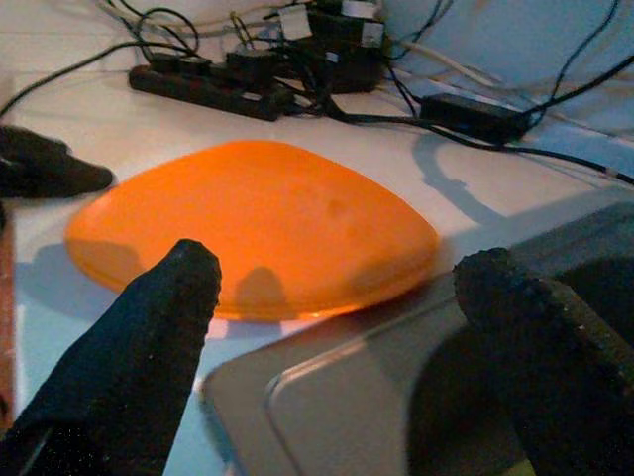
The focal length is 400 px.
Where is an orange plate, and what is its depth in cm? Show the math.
Pixel: (311, 242)
Edge pixels: (66, 230), (434, 230)
Span in the image = 434 - 66 = 368 px
True span ≈ 24.4 cm
Depth = focal length · true span / span in the image = 400 · 24.4 / 368 = 26.5 cm
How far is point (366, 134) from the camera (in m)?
0.49
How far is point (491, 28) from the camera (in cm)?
49.6
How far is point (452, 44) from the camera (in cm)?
55.1
